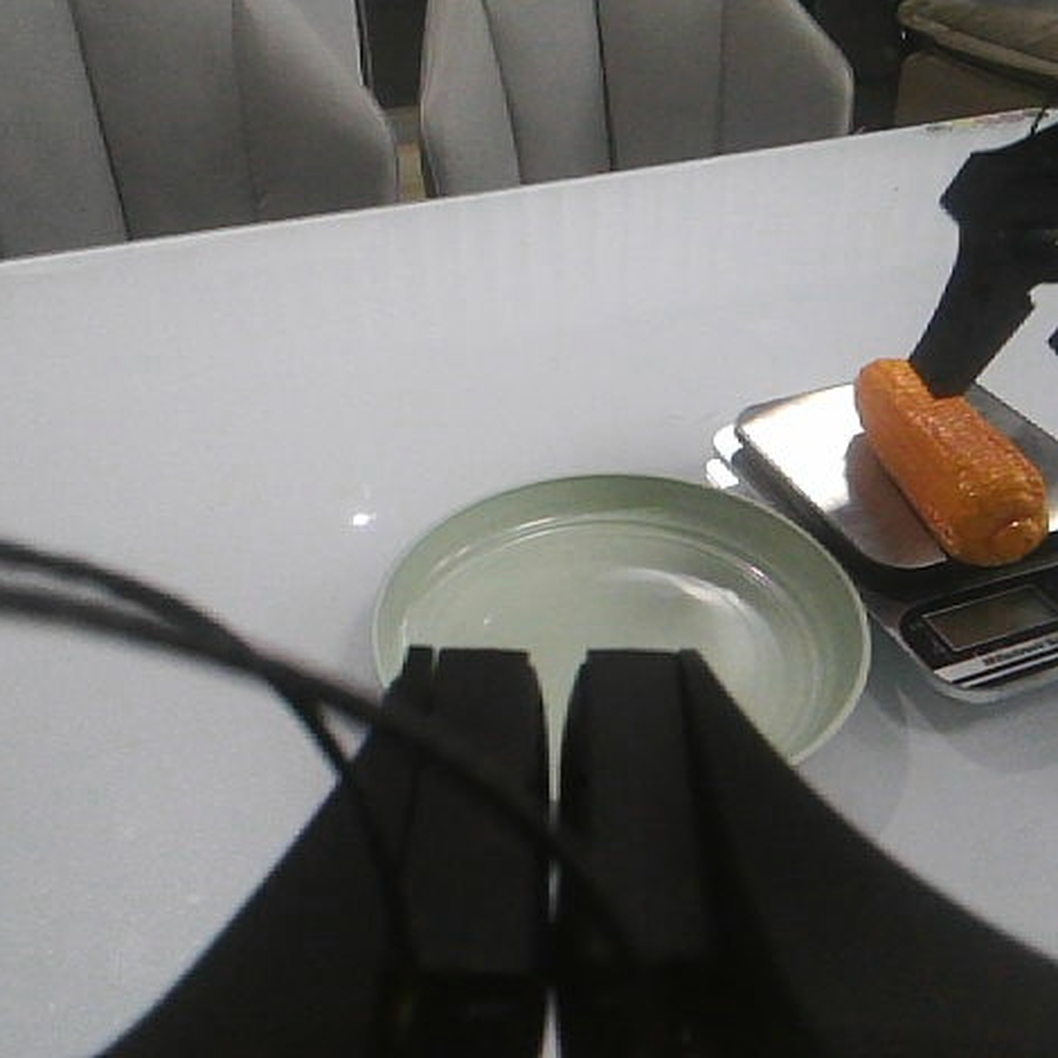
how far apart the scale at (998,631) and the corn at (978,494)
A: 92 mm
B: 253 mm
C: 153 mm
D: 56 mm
D
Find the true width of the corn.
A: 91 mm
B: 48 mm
B
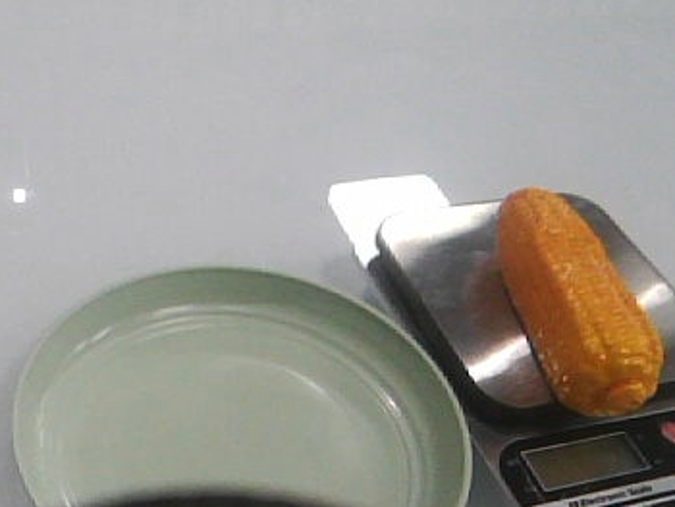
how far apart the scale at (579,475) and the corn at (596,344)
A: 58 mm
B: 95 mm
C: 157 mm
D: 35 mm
A
